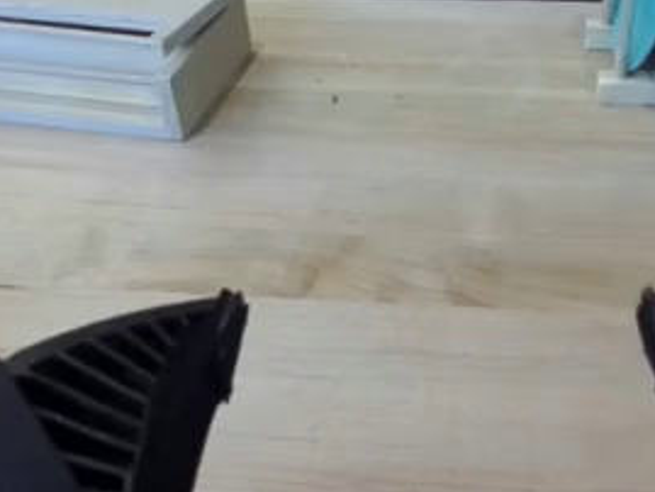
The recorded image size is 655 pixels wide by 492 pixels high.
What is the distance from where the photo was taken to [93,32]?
524mm

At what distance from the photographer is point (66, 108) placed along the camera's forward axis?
1.763ft

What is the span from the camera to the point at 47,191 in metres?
0.492

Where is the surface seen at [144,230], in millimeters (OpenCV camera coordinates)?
(-90, -8, 459)

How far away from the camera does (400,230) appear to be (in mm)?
442

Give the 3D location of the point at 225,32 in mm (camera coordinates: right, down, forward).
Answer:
(-61, -129, 549)

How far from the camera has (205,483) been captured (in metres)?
0.342

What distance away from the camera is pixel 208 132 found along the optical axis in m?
0.523

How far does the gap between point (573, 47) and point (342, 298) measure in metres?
0.268

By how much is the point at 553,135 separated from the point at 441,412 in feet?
0.678

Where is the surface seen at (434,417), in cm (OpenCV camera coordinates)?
(4.3, 6.8, 35.4)

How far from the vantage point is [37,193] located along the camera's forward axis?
49.1 centimetres

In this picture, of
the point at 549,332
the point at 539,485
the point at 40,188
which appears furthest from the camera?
the point at 40,188

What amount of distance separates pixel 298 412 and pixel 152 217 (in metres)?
0.152

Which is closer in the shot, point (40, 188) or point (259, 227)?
point (259, 227)

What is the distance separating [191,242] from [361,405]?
0.446 feet

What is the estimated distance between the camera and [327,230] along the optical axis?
447 mm

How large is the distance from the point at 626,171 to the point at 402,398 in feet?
0.630

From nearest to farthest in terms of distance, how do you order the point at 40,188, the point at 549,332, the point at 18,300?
1. the point at 549,332
2. the point at 18,300
3. the point at 40,188

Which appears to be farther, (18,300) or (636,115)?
(636,115)

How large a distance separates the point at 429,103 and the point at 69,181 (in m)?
0.206

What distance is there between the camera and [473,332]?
386mm
